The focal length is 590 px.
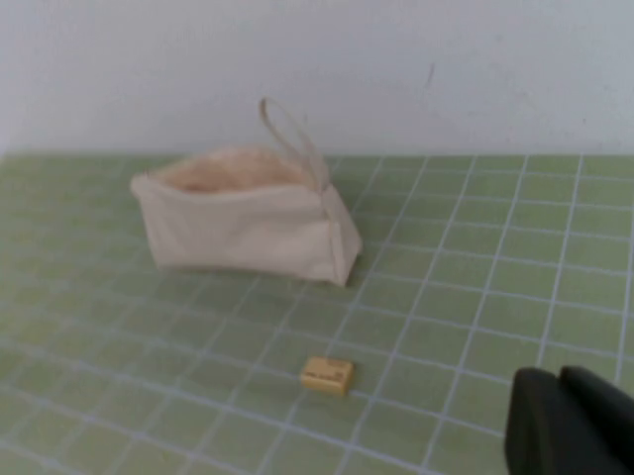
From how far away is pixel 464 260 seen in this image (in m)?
0.477

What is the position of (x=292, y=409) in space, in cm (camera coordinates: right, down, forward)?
(-1.1, 11.3, 40.6)

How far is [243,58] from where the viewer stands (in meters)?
0.634

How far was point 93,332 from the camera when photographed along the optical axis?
1.590 ft

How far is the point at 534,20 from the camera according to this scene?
0.511m

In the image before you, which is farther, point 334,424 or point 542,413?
point 334,424

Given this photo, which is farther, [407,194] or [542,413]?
[407,194]

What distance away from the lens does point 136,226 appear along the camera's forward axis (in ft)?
1.938

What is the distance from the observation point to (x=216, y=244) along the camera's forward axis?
1.650 feet

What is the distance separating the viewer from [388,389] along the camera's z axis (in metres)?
0.400

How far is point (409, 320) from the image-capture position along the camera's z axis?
0.441 metres

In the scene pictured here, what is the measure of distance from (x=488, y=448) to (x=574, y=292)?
0.144m

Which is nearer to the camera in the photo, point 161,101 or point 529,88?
point 529,88

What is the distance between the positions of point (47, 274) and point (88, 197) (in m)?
0.119

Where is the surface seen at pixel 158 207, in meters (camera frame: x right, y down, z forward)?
(-0.127, -0.031, 0.508)

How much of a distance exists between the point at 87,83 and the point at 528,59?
51.0 centimetres

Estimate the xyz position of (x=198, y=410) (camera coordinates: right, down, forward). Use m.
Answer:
(-0.076, 0.116, 0.416)

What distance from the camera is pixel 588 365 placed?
0.391 metres

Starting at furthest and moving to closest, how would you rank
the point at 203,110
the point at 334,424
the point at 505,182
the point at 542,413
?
1. the point at 203,110
2. the point at 505,182
3. the point at 334,424
4. the point at 542,413

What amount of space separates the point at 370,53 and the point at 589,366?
34.6 centimetres

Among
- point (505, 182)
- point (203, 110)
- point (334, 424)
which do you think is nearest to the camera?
point (334, 424)

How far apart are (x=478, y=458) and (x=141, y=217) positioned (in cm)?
40.1

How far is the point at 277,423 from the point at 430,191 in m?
0.263
